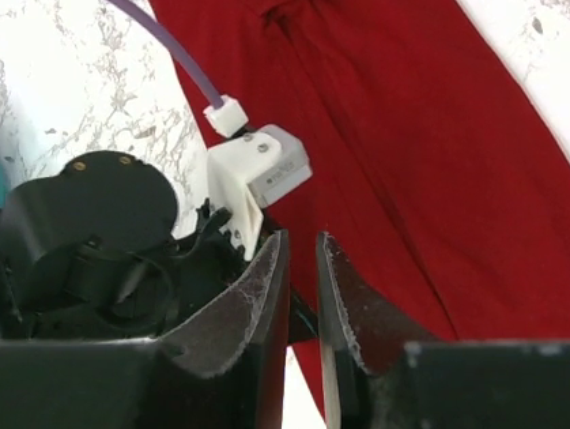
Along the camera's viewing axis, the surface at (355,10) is 42.4 centimeters out.
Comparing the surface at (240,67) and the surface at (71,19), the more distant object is the surface at (71,19).
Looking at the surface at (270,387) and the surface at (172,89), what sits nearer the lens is the surface at (270,387).
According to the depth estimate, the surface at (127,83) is 53.1 centimeters from the camera.
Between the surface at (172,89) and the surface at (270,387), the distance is 44.8 centimeters.
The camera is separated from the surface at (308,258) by 42.4 centimeters.
